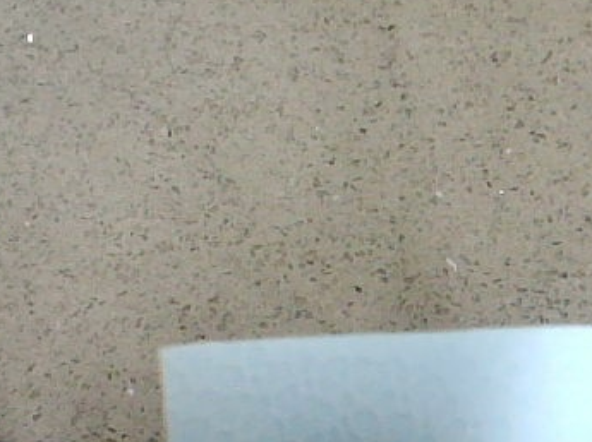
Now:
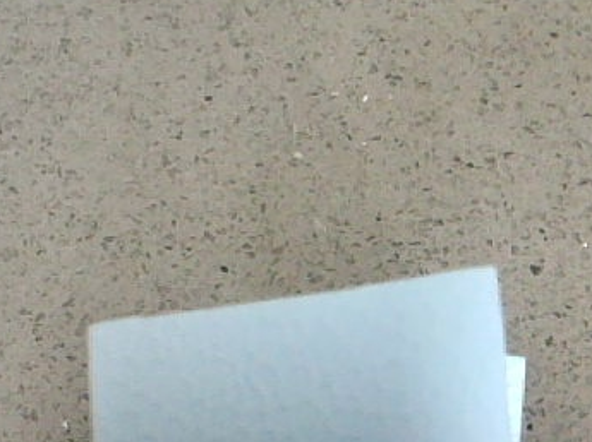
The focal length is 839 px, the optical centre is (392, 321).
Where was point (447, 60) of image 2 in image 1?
[589, 126]
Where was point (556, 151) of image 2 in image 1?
out of view
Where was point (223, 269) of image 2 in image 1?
[357, 289]
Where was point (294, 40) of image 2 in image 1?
[448, 87]
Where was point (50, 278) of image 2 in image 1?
[198, 274]
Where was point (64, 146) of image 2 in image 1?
[224, 155]
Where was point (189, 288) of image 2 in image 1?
[324, 302]
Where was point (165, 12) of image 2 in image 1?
[332, 46]
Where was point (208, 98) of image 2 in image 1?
[362, 130]
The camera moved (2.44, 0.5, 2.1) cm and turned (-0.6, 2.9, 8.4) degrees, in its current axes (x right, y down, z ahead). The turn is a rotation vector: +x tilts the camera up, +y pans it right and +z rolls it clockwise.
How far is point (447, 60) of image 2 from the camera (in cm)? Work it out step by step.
Same point in image 1: (589, 126)
Lens distortion: small
Without the rotation = (589, 126) rotated by (0.6, -2.9, -8.4) degrees = (514, 95)
Disparity in x = 514 - 447 = 67 px
Pixels from centre = 514 - 392 = 122 px
Depth = (focal length * move right - pixels from centre * move ahead) / disparity = (839 * 2.44 - 122 * 2.1) / 67 = (2047.16 - 256.2) / 67 = 1790.96 / 67 = 26.7 cm
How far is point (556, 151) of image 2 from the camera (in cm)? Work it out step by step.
Same point in image 1: out of view, so can't triangulate
Depth ≈ 24.9 cm
